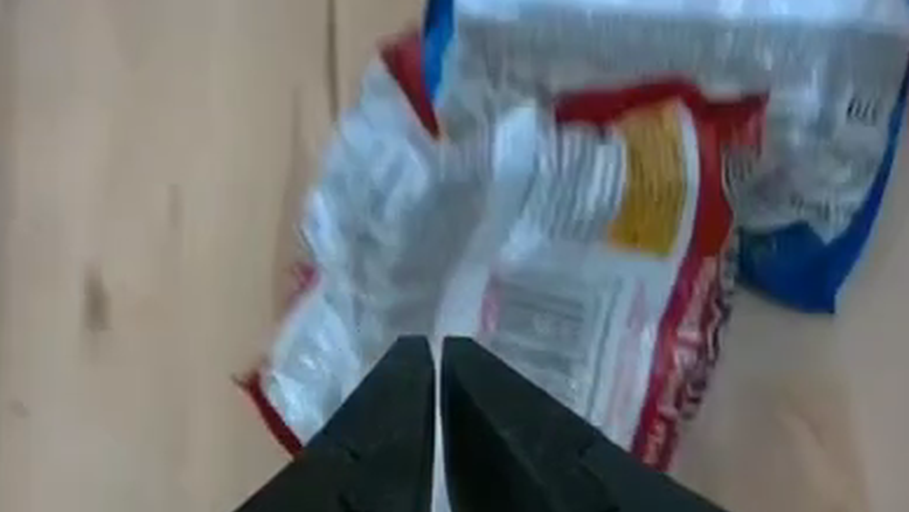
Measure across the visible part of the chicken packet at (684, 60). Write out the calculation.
Actual size ≈ 12.2 cm
Edges: (429, 7), (903, 107)
Size in the image = √((903 - 429)² + (107 - 7)²) = 484 px
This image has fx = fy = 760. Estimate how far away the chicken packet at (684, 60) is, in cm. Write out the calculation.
Depth = focal length × actual size / size in the image = 760 × 12.2 / 484 = 19.2 cm
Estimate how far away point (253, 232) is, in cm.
24.7
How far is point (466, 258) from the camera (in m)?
0.173
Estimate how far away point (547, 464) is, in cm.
6.8
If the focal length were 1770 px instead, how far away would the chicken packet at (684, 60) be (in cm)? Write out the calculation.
Depth = focal length × actual size / size in the image = 1770 × 12.2 / 484 = 44.6 cm
